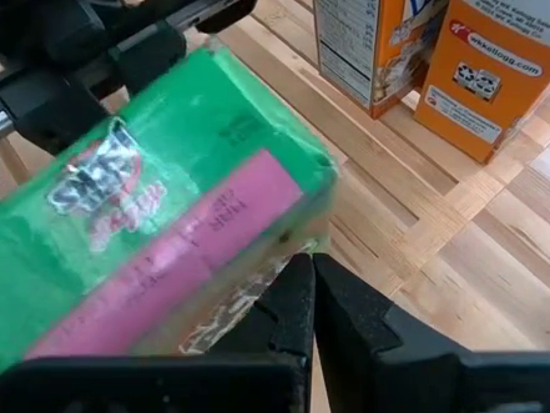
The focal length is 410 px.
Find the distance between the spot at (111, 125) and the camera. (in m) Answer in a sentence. The spot at (111, 125) has a depth from the camera of 0.112 m.
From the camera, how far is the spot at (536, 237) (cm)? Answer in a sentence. Relative to the camera, the spot at (536, 237) sits at a depth of 34.2 cm.
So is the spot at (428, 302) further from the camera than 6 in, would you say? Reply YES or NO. YES.
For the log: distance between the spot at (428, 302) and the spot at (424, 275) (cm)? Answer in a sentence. Between the spot at (428, 302) and the spot at (424, 275), the distance is 2.3 cm.
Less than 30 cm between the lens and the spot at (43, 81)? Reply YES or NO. YES.
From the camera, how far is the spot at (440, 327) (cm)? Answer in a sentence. Along the camera's viewing axis, the spot at (440, 327) is 32.9 cm out.
